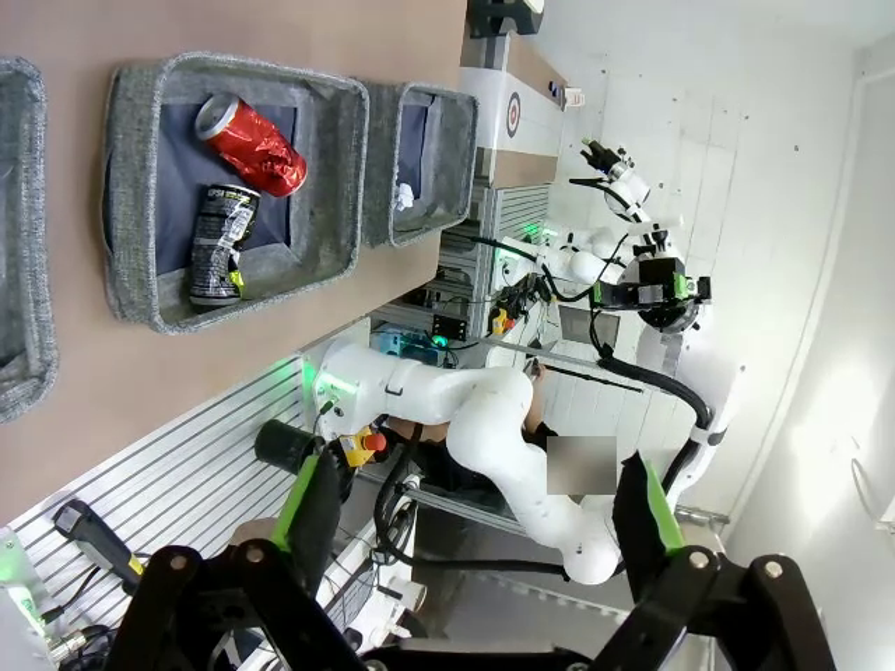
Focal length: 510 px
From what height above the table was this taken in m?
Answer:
0.392
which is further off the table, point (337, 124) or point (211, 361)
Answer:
point (337, 124)
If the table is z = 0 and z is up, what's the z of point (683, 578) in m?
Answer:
0.419
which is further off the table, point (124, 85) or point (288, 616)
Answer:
point (288, 616)
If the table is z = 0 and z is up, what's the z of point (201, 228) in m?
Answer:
0.021
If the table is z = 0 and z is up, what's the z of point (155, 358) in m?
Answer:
0.000
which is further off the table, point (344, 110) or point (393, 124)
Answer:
point (393, 124)
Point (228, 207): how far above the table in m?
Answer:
0.047
